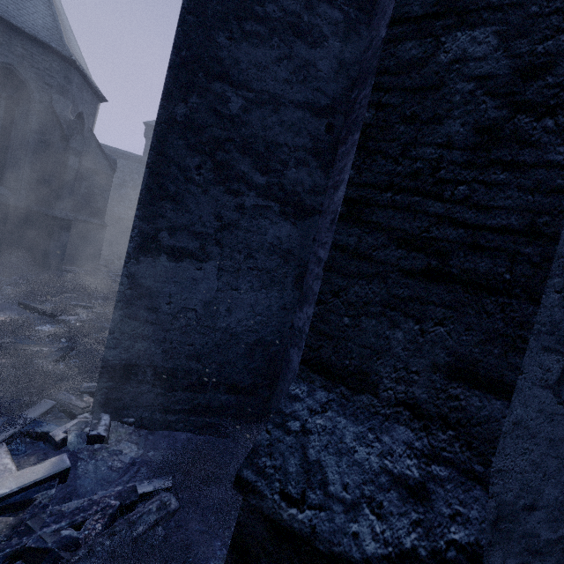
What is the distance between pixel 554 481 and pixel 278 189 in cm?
424

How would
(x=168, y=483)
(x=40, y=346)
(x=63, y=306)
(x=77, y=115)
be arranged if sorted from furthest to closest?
(x=77, y=115), (x=63, y=306), (x=40, y=346), (x=168, y=483)

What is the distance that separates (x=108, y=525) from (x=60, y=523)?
378mm

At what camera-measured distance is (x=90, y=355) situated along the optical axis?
4.82 m

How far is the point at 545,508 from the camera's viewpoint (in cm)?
254

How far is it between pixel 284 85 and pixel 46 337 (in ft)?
20.2

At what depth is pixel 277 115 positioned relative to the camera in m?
3.90

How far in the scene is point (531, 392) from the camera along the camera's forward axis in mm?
2322

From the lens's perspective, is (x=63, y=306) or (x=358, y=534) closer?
(x=358, y=534)

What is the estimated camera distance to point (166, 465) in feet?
10.8

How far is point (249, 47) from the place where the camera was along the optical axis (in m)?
3.73

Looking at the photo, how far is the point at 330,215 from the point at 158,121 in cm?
251

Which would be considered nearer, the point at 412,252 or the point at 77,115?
the point at 412,252

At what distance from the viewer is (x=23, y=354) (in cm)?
433

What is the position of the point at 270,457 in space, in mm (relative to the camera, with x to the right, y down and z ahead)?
(-36, 528, 846)

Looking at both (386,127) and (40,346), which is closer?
(386,127)

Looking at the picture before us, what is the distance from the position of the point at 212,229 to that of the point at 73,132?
360 inches

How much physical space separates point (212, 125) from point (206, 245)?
158cm

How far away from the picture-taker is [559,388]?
94.0 inches

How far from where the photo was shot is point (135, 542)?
2.39 m

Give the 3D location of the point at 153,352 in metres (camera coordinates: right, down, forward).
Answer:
(-1.76, 0.97, 3.88)

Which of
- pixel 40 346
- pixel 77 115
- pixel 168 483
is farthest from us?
pixel 77 115

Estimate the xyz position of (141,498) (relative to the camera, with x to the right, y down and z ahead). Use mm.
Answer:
(-1439, 2215, 2887)
